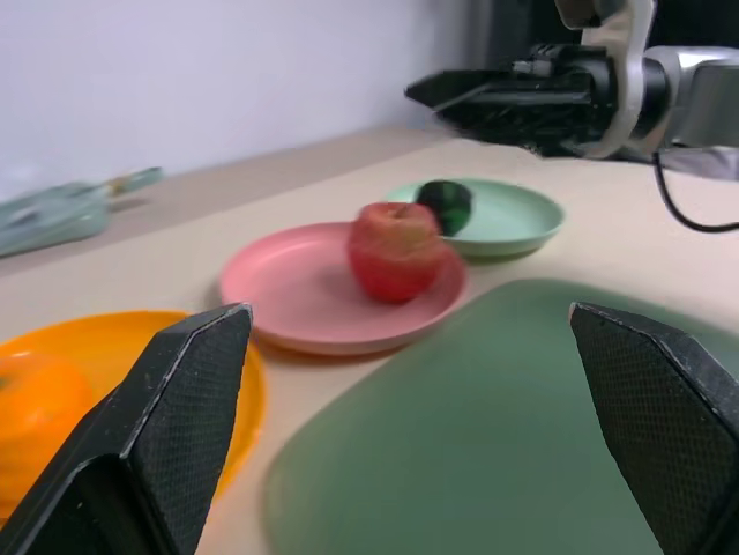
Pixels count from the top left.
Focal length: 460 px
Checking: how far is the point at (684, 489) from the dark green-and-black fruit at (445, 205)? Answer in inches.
15.3
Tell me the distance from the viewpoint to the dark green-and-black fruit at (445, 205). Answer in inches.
17.3
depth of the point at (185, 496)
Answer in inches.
2.6
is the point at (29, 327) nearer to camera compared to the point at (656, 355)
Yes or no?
No
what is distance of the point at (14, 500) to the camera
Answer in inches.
7.4
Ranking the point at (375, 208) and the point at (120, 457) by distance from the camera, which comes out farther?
point at (375, 208)
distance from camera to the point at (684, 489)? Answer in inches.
2.6
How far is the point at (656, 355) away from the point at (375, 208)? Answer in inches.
11.5
